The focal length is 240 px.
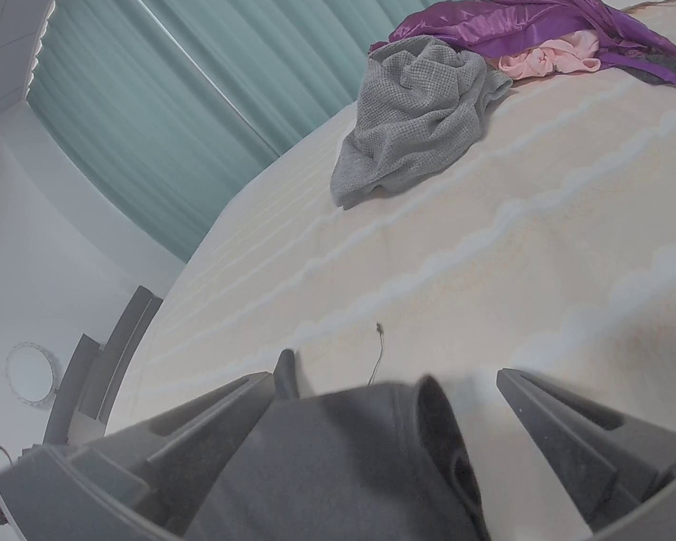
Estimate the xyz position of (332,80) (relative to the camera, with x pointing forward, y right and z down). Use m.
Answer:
(1.121, -0.064, -1.023)

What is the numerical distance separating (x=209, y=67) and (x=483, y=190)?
1688mm

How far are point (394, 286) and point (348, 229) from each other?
0.10 meters

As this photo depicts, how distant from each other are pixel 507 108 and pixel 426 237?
0.19m

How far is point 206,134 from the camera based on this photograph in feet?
4.66

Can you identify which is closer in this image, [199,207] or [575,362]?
[575,362]

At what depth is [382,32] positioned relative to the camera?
90.7cm

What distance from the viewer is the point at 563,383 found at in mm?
66

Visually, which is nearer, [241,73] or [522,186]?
[522,186]

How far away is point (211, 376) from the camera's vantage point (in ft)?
0.87

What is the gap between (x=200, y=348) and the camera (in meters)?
0.34

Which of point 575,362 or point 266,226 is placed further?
point 266,226

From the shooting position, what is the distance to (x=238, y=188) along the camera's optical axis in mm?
1718

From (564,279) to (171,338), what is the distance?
649 millimetres

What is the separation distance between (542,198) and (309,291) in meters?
0.20

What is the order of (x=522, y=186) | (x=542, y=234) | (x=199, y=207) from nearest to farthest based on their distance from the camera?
(x=542, y=234) < (x=522, y=186) < (x=199, y=207)

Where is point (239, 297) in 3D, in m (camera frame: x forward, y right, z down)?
(0.341, -0.139, 0.039)

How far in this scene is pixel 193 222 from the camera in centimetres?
202.9

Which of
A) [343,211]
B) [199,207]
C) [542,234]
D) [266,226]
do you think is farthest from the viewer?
[199,207]

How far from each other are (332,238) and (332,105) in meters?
1.32

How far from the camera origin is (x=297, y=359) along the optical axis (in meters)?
0.18

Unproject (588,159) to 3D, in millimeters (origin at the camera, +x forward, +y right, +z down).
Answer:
(100, 163, -73)

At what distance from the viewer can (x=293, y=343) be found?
198 millimetres
